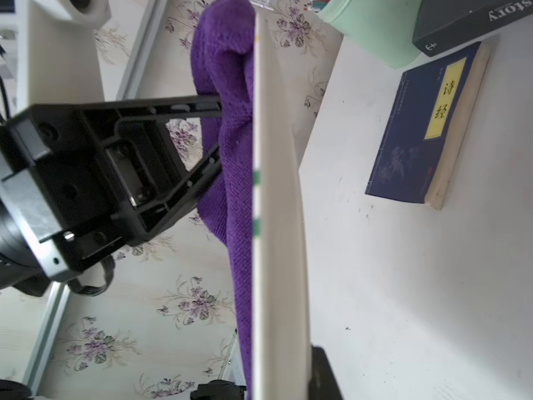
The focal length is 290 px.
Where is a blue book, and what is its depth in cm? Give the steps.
Location: (425, 129)
Endpoints: (403, 201), (449, 54)
Size in pixels = √((449 − 403)² + (201 − 54)²) = 154 px
Actual size ≈ 18.7 cm
Depth = focal length × actual size / size in pixels = 290 × 18.7 / 154 = 35.2 cm
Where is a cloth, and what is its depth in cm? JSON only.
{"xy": [234, 162], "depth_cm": 13.8}
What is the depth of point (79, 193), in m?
0.126
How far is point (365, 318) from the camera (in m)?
0.385
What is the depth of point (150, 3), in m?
0.560
